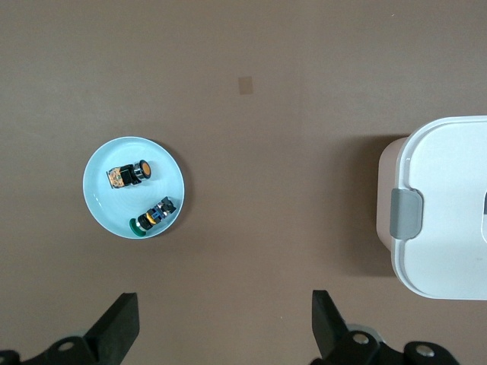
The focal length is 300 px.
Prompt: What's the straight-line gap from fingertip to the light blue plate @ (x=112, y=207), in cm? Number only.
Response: 44.5

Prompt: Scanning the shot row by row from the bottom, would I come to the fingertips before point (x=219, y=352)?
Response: no

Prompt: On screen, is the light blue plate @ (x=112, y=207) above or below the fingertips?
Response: above

